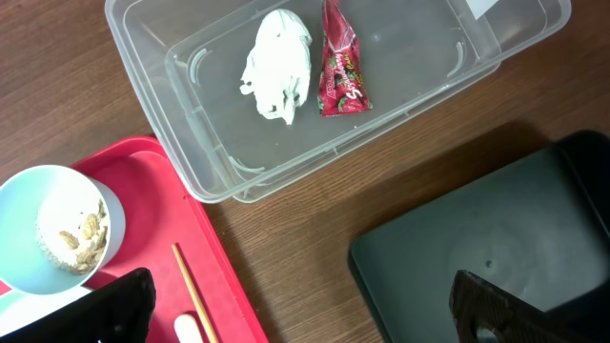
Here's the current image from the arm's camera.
Your fingertips get to the white tissue if you move the hand 2 centimetres left, 4 centimetres up and 25 centimetres forward.
Per the wrist feed, pointing the jaws at the red snack wrapper needs a move up.
The approach-axis offset between the TCP and the red snack wrapper is 24 centimetres.
To be in line with the red snack wrapper, the fingertips should slide 4 centimetres right.
